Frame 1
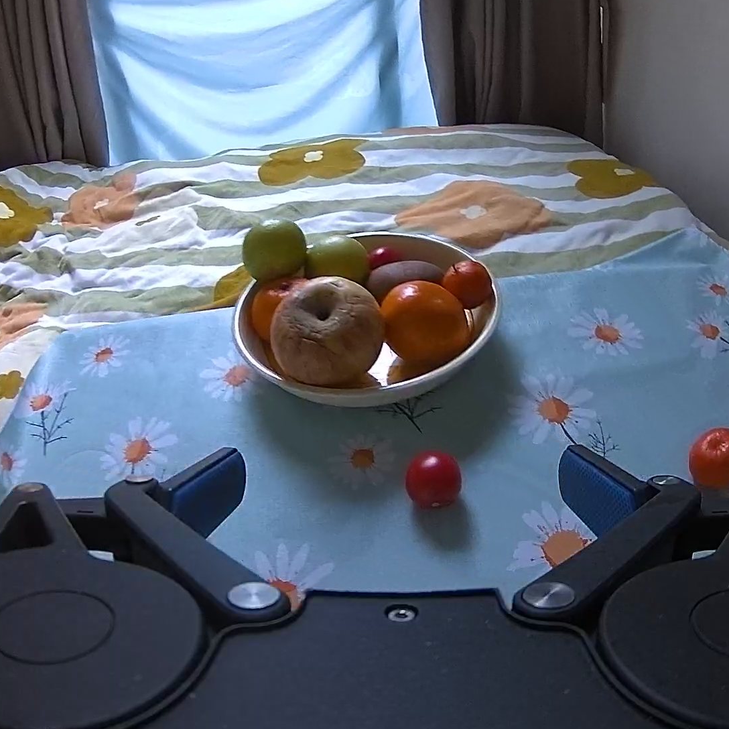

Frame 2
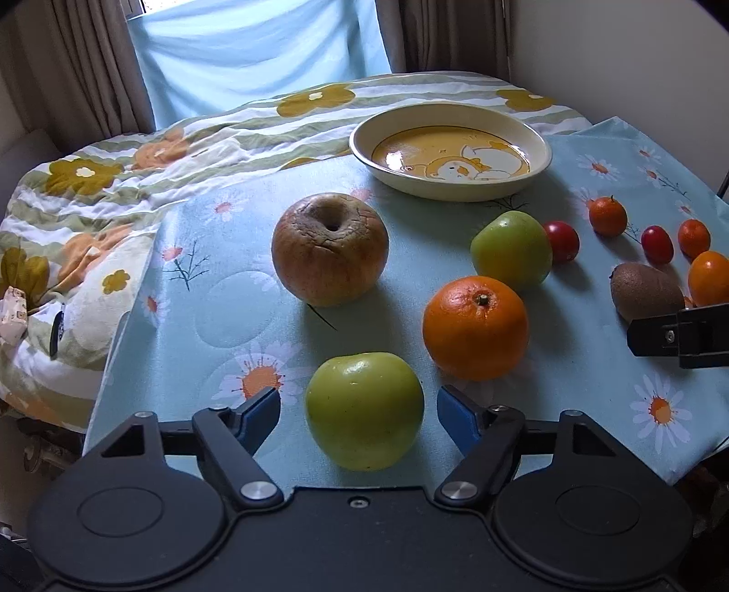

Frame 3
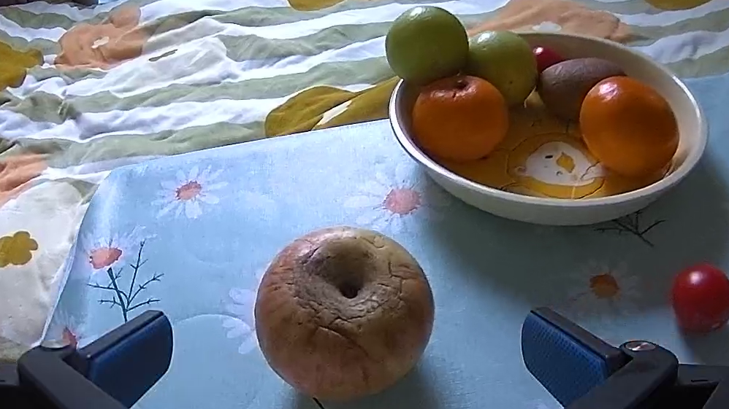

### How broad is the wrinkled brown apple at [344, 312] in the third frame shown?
My estimate is 0.071 m.

